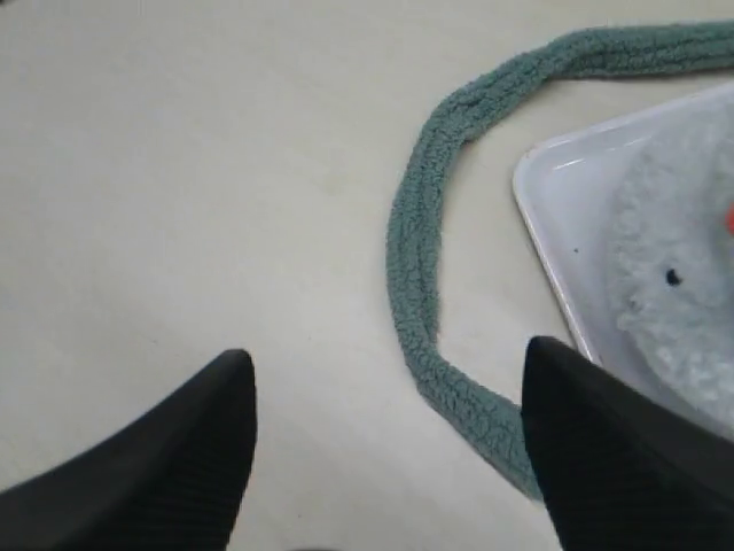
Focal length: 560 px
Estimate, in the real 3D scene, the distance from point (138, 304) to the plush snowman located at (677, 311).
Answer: 30.6 centimetres.
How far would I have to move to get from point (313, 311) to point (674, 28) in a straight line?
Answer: 29.1 centimetres.
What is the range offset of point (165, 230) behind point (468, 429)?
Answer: 9.0 centimetres.
